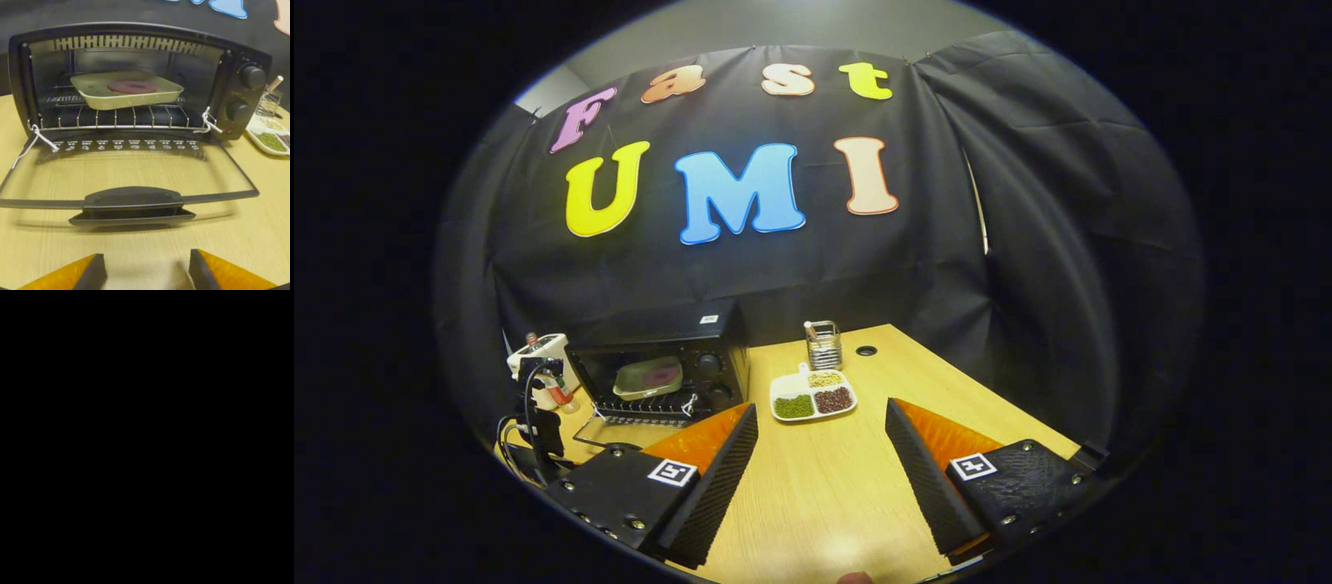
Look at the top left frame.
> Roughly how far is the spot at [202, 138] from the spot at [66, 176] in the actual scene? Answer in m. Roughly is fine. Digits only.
0.22
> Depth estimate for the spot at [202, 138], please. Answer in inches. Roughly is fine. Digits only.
12
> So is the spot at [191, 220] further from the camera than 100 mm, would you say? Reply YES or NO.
YES.
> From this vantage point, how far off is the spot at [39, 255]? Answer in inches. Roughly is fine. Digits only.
5
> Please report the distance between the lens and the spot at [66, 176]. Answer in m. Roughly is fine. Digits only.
0.23
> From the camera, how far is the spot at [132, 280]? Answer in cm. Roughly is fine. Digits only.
13
